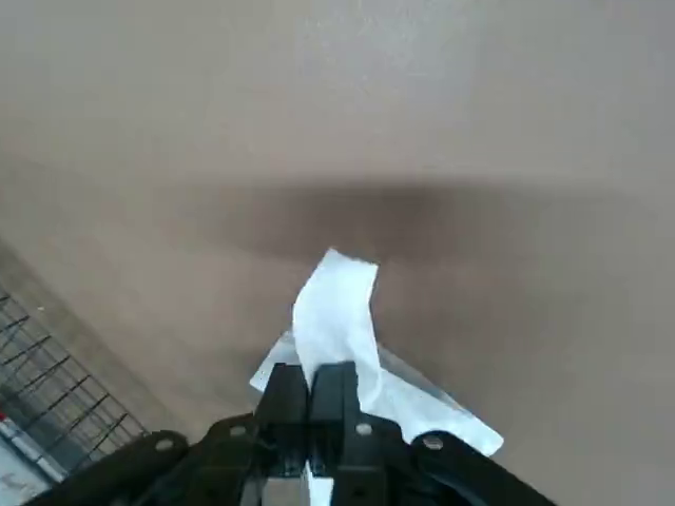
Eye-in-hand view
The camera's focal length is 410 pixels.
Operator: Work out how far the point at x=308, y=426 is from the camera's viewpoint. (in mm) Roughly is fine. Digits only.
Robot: 110
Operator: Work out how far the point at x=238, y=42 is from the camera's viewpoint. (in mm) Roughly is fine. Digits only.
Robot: 153
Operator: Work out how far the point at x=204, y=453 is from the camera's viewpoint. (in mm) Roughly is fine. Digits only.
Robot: 94
